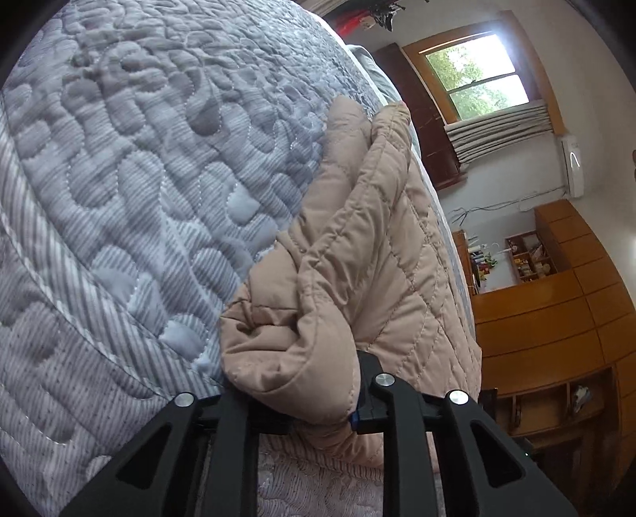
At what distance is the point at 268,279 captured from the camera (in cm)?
9.0

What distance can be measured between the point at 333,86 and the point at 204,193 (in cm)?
25.1

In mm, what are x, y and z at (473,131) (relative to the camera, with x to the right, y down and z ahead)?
(1786, -1598, 2023)

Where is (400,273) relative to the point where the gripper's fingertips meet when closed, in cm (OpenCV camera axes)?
(4.9, -3.3, 0.7)

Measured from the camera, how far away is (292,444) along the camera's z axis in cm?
9.1

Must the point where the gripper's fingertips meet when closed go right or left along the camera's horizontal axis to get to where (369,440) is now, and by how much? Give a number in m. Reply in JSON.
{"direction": "right", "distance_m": 0.025}

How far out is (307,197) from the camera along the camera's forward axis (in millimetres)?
124

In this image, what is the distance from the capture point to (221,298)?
0.087 metres

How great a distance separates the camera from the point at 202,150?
89 millimetres

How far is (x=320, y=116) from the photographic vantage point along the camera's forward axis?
7.14 inches

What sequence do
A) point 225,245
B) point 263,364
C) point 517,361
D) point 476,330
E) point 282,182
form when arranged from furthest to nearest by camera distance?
point 476,330
point 517,361
point 282,182
point 225,245
point 263,364

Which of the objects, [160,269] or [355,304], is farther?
[355,304]

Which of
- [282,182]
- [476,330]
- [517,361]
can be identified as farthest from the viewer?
[476,330]

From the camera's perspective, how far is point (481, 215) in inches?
108.05

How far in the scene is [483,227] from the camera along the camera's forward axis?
2833 mm

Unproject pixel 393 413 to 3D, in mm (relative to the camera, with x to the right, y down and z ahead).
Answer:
(23, 42, 61)

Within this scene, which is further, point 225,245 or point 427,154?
point 427,154

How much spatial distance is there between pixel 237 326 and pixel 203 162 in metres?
0.069

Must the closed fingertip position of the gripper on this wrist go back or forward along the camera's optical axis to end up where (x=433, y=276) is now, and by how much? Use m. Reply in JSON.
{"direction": "forward", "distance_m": 0.035}

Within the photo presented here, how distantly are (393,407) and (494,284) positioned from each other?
357.7 centimetres

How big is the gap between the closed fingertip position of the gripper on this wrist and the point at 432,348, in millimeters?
84

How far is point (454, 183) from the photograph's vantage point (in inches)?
100.92

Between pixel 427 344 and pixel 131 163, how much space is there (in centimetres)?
18.5

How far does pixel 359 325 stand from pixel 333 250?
43 millimetres

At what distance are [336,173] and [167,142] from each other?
89 millimetres

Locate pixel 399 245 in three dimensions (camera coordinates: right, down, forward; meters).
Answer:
(0.049, -0.015, 0.139)

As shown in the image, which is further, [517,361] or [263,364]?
[517,361]
